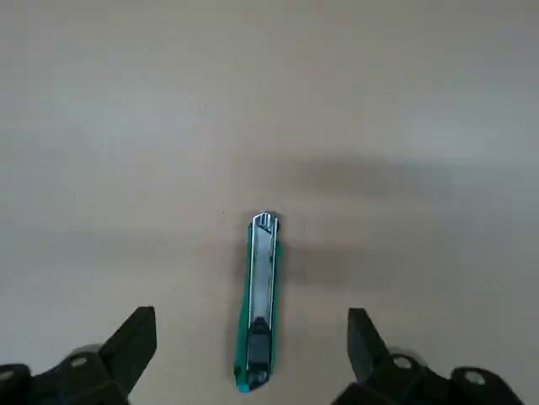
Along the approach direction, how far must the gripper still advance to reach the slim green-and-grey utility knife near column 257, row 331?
That'd be 12.3 cm.

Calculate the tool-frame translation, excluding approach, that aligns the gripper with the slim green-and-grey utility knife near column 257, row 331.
You'd move 0.6 cm to the left and 7.5 cm down.

